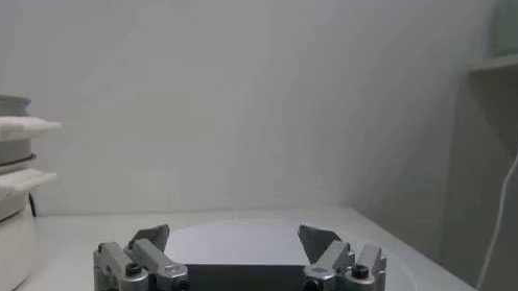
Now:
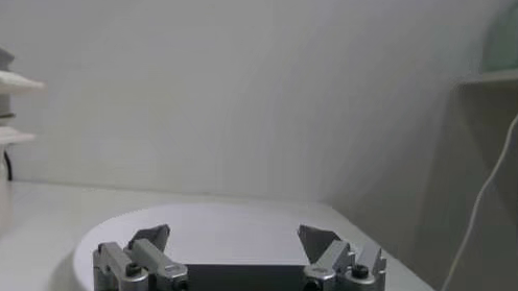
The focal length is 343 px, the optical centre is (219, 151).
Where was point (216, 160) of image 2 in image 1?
[233, 175]
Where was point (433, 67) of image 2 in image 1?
[440, 59]
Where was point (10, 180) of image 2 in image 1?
[36, 220]
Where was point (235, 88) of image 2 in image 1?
[243, 102]
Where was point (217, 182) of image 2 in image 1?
[236, 197]
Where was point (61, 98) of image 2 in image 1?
[75, 132]
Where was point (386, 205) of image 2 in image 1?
[410, 203]
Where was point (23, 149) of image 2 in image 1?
[47, 189]
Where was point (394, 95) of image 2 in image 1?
[403, 91]
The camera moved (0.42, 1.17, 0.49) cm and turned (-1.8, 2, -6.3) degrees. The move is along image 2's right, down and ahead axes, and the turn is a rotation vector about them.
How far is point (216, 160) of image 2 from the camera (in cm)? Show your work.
In image 1: (233, 175)
Lens distortion: small
Without the rotation = (233, 175) rotated by (1.8, -2, 6.3) degrees = (219, 165)
Disparity in y = 165 - 160 = 5 px, too small to triangulate
Depth by eye: about 68.9 cm
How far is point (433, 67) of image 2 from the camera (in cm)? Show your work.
In image 1: (440, 59)
Lens distortion: small
Without the rotation = (440, 59) rotated by (1.8, -2, 6.3) degrees = (434, 73)
Disparity in y = 73 - 67 = 6 px, too small to triangulate
Depth by eye: about 67.2 cm
